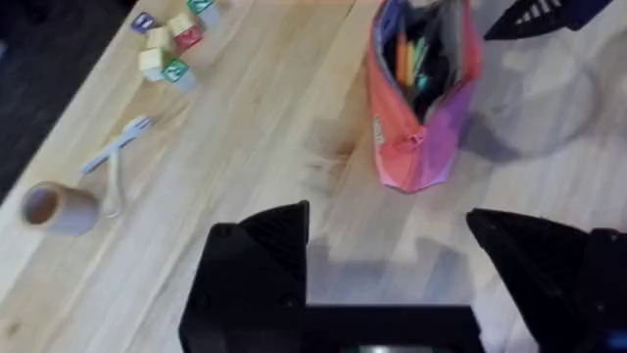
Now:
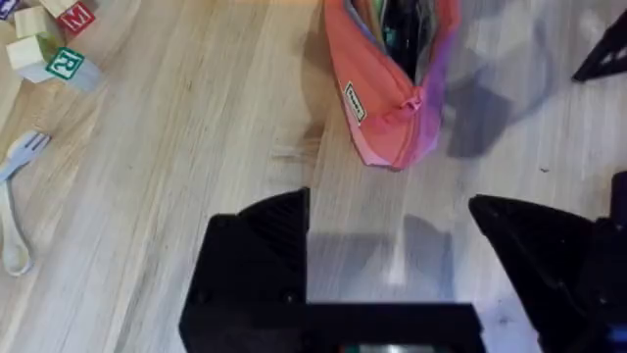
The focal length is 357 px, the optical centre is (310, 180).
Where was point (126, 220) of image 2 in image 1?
[191, 192]
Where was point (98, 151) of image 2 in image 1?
[182, 138]
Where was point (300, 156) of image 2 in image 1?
[329, 168]
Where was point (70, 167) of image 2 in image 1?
[161, 146]
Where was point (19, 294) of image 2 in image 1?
[110, 230]
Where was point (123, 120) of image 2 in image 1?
[205, 117]
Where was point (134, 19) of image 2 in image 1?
[228, 42]
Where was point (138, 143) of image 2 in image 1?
[211, 137]
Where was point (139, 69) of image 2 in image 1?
[224, 80]
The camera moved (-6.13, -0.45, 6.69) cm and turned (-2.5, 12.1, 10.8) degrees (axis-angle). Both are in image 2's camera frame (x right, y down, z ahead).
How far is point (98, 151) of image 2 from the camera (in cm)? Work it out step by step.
Same point in image 1: (182, 138)
Lens distortion: small
With the camera's turn undone = (182, 138) rotated by (2.5, -12.1, -10.8) degrees = (80, 152)
Disparity in x = 80 - 98 = -18 px
Pixels from centre = 80 - 310 = -230 px
Depth = (focal length × move right - pixels from centre × move ahead) / disparity = (357 × (-6.13) - (-230) × 6.69) / (-18) = (-2188.41 - (-1538.7)) / (-18) = -649.71 / (-18) = 36.1 cm
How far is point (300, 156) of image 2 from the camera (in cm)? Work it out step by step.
Same point in image 1: (329, 168)
Lens distortion: small
With the camera's turn undone = (329, 168) rotated by (2.5, -12.1, -10.8) degrees = (249, 156)
Disparity in x = 249 - 300 = -51 px
Pixels from centre = 249 - 310 = -61 px
Depth = (focal length × move right - pixels from centre × move ahead) / disparity = (357 × (-6.13) - (-61) × 6.69) / (-51) = (-2188.41 - (-408.09)) / (-51) = -1780.32 / (-51) = 34.9 cm
